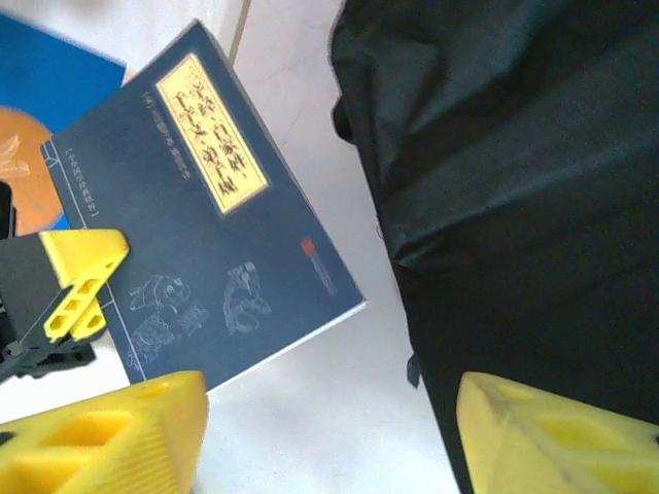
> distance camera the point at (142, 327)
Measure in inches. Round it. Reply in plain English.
The distance between the lens and the point at (142, 327) is 9 in.
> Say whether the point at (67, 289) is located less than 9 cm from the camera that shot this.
no
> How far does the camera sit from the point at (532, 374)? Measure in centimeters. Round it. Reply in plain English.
The camera is separated from the point at (532, 374) by 20 cm.
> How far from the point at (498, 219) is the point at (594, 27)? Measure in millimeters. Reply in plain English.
A straight line from the point at (594, 27) to the point at (498, 219) would be 99 mm long.
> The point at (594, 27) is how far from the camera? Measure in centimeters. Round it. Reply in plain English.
The camera is separated from the point at (594, 27) by 18 cm.
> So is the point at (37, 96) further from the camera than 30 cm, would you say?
yes
